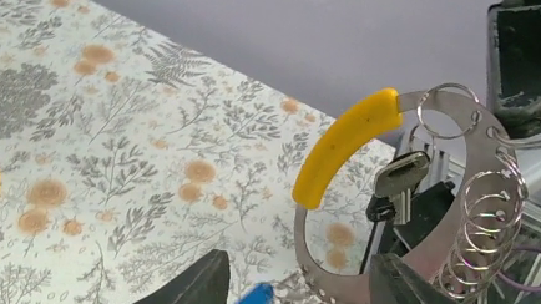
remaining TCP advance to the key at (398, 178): 2.4 inches.
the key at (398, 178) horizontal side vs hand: Right.
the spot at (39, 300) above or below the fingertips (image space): Below.
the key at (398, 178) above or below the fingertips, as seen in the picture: Above.
